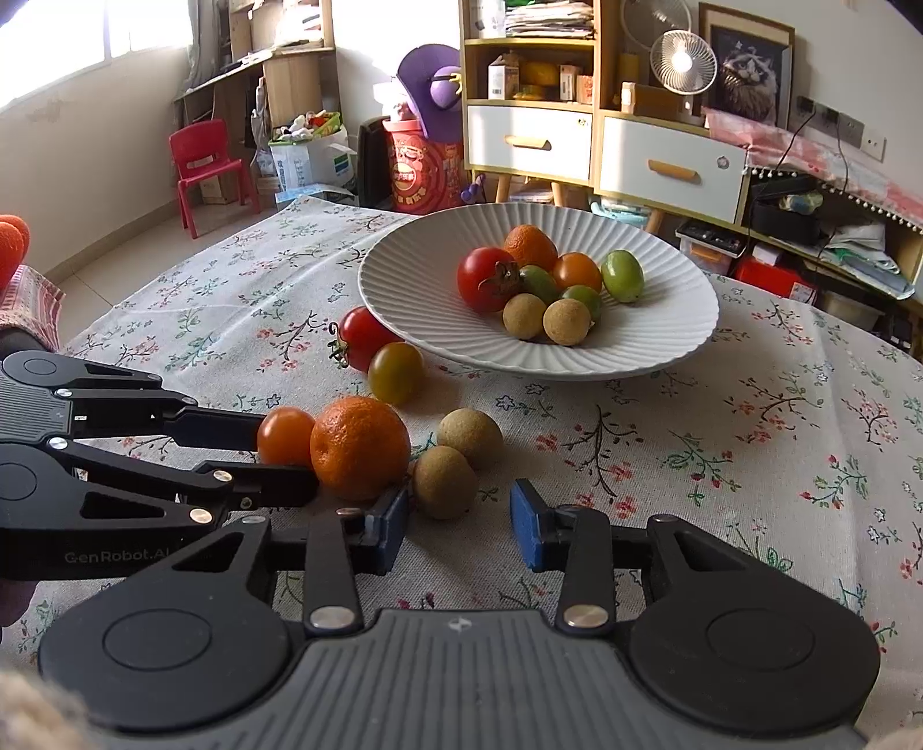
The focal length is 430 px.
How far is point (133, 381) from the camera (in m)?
0.15
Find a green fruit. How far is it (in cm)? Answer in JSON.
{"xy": [623, 277], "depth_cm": 23.1}
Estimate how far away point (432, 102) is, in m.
1.06
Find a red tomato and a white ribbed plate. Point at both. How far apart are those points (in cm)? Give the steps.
Red tomato: at (488, 272), depth ≈ 22.4 cm
White ribbed plate: at (408, 290), depth ≈ 23.7 cm
Difference across the image ≈ 4.5 cm
Depth difference = 23.7 − 22.4 = 1.3 cm
Distance = √(difference across the image² + depth difference²) = √(4.5² + 1.3²) = 4.7 cm
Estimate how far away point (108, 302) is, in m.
1.11
